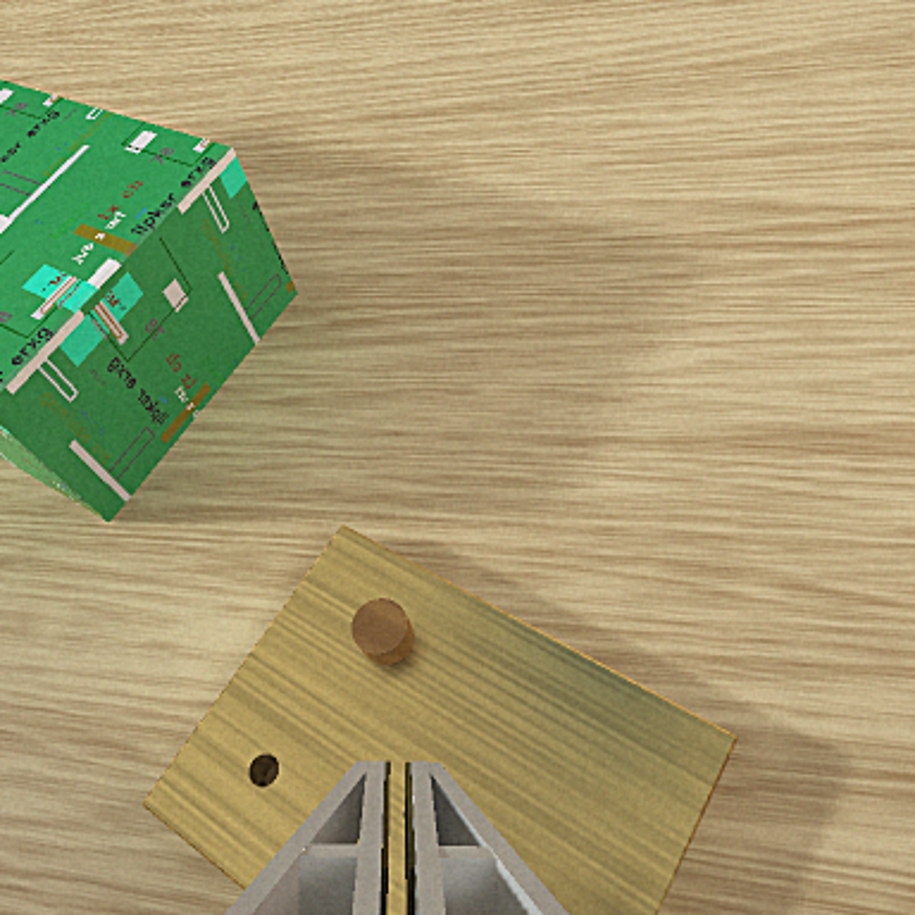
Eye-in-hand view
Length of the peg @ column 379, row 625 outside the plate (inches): 0.3 inches
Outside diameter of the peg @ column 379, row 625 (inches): 0.4 inches
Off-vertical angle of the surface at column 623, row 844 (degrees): 90°
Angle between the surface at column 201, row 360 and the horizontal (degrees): 90°
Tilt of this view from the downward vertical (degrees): 32°
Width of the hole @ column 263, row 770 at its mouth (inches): 0.2 inches
